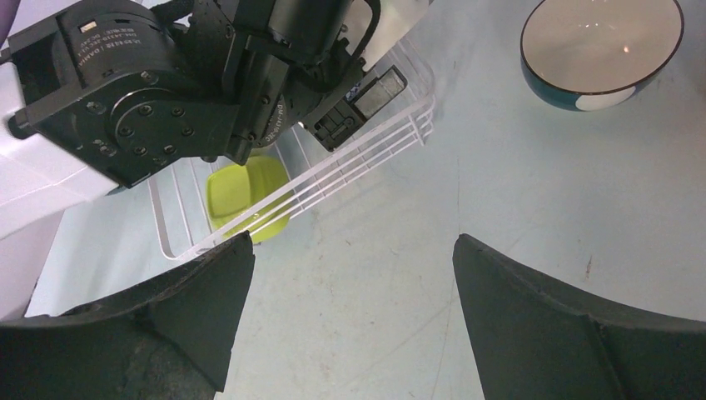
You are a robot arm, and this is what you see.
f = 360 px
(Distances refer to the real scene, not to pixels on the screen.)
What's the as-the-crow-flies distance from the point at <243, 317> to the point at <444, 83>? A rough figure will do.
roughly 14 inches
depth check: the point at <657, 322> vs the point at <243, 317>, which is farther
the point at <243, 317>
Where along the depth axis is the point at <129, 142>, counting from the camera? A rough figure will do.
roughly 7 inches
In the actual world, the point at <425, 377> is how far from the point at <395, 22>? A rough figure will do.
roughly 12 inches
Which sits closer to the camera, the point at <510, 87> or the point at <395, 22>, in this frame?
the point at <395, 22>
